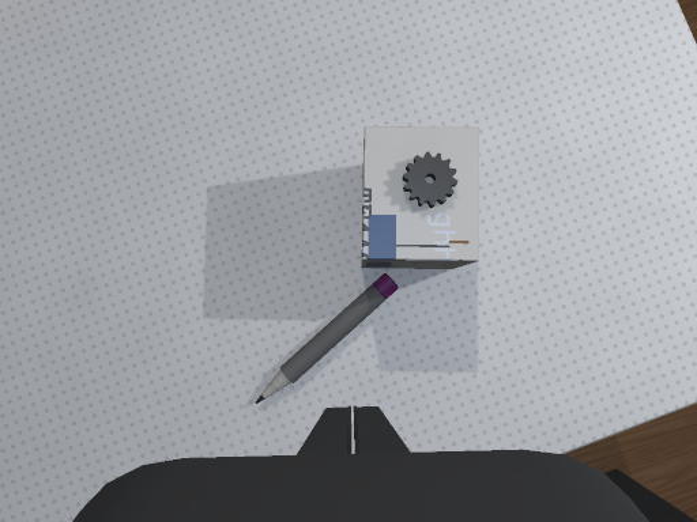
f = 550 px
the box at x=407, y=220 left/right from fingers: right 1.4 in
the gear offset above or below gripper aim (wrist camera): up 2.3 in
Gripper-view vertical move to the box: up
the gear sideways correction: right 2.0 in
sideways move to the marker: left 0.5 in
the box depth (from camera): 13.0 in
